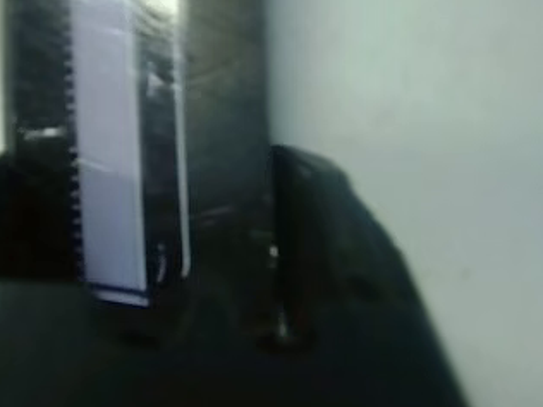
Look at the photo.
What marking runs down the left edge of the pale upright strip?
A row of small, evenly spaced dark notches or marks runs down its left edge.
Say the depth of the spot at column 134, row 45. [millimeters] Leave out the unit.
97
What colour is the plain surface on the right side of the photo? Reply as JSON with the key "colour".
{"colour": "white"}
Along the viewing direction, how far away is the spot at pixel column 406, row 205, in millimeters? Leave out the unit.
136
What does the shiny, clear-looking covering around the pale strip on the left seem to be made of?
It seems to be made of clear plastic.
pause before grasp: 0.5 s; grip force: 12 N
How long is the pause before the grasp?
0.5 s
